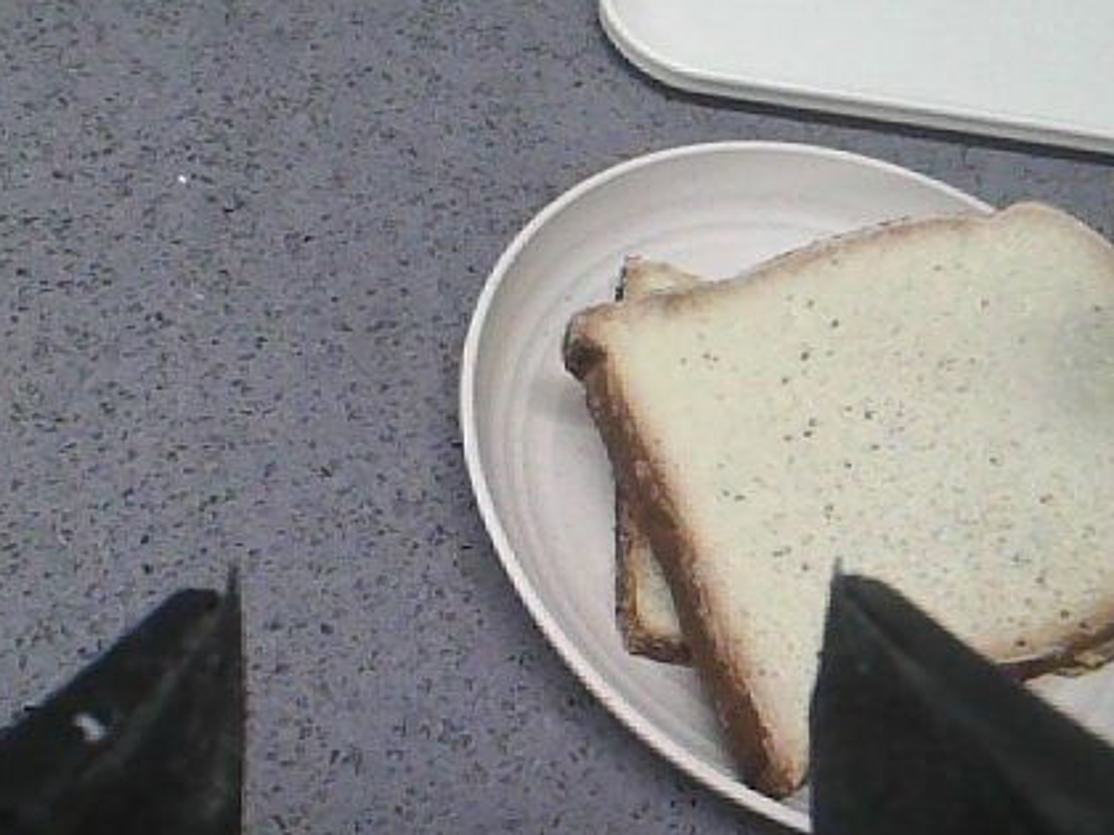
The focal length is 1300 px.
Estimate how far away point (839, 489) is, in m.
0.284
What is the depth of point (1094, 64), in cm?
47.2
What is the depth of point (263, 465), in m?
0.306
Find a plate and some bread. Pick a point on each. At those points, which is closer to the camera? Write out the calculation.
Plate: at (714, 208), depth: about 37.1 cm
Bread: at (956, 409), depth: about 29.7 cm
Depths: 29.7 < 37.1
Closer to the camera: bread
